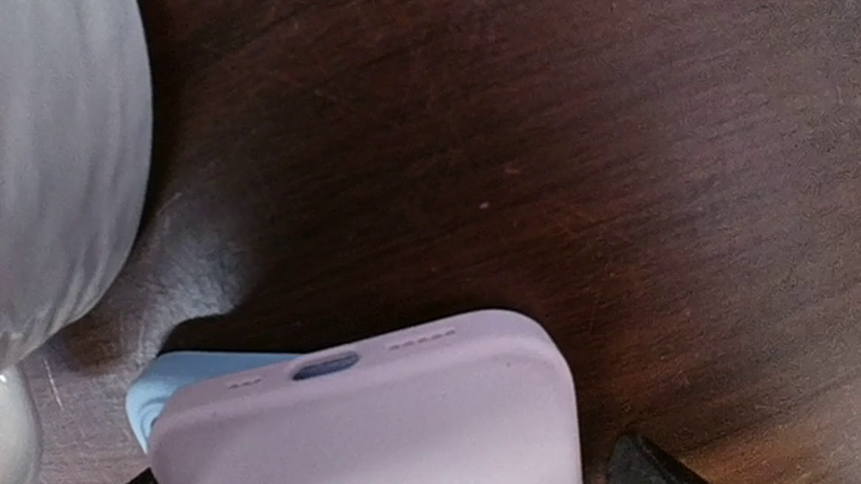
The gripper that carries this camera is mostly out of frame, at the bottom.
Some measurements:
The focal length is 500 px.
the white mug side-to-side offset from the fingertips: Left 4 centimeters
